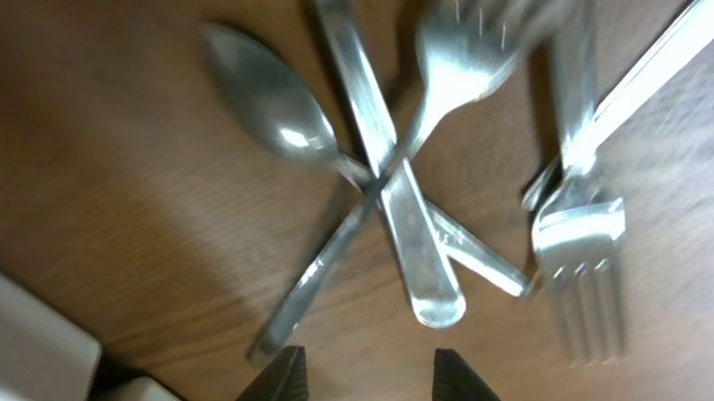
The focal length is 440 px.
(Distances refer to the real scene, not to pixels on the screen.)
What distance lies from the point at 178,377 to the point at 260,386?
166 mm

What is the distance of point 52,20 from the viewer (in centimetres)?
11.8

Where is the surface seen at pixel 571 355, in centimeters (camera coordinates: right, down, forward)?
(9.1, 6.6, 18.4)

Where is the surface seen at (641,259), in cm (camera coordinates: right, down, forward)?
(10.0, 2.1, 15.2)

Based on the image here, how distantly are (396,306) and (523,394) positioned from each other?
86 mm

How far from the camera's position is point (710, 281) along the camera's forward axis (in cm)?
15.5

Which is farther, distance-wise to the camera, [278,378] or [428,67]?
[428,67]

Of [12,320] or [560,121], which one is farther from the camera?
[12,320]

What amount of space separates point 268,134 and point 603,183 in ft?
0.34

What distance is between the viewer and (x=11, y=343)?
160 mm

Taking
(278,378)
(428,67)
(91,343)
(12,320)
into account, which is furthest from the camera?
(91,343)

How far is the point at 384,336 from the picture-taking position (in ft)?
0.61

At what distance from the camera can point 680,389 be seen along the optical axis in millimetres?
194

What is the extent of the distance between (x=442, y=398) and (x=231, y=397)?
0.17m

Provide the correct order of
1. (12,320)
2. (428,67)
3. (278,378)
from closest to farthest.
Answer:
(278,378), (428,67), (12,320)

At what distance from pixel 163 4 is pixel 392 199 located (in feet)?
0.28

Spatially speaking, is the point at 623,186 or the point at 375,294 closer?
the point at 623,186

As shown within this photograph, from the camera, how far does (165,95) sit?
12.8 cm

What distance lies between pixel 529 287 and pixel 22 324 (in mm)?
193

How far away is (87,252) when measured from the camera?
0.17 meters

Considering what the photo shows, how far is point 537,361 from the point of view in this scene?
18.8cm

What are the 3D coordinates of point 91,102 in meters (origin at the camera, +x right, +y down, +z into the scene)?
(-0.079, -0.029, 0.131)

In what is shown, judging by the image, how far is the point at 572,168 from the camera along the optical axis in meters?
0.13
